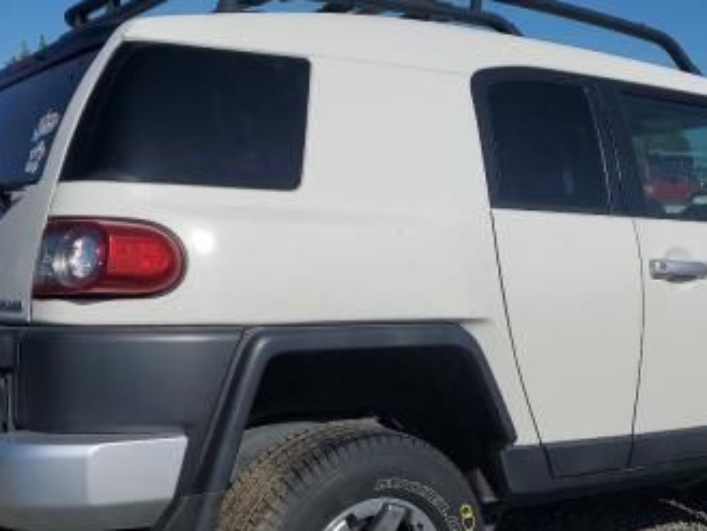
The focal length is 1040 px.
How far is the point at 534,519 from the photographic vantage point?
15.7ft

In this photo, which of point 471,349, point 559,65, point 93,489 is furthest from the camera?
point 559,65

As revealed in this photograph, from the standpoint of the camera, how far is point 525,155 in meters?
3.27

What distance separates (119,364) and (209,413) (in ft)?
0.83

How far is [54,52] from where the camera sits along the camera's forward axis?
3.14 m

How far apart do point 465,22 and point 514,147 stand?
614mm

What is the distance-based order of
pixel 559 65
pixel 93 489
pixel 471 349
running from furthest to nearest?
pixel 559 65, pixel 471 349, pixel 93 489

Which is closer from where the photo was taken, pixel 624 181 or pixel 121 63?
pixel 121 63

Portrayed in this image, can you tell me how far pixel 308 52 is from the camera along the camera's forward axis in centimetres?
292

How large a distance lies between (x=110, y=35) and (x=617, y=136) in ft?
5.61

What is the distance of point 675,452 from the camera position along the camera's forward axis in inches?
139

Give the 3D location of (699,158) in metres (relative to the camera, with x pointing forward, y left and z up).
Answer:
(3.87, -1.27, 0.39)

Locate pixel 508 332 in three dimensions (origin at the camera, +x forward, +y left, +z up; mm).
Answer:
(3036, -453, -196)

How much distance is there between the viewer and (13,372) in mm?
2485

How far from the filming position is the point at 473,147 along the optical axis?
3.12m

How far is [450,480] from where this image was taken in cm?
289

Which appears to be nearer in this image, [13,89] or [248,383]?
[248,383]

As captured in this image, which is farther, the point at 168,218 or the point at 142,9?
the point at 142,9

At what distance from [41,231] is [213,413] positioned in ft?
1.98

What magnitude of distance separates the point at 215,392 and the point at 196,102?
757mm

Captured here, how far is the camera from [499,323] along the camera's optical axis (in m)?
3.02

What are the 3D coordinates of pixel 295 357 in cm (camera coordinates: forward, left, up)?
(273, 15, -24)

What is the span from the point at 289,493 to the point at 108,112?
1050 millimetres
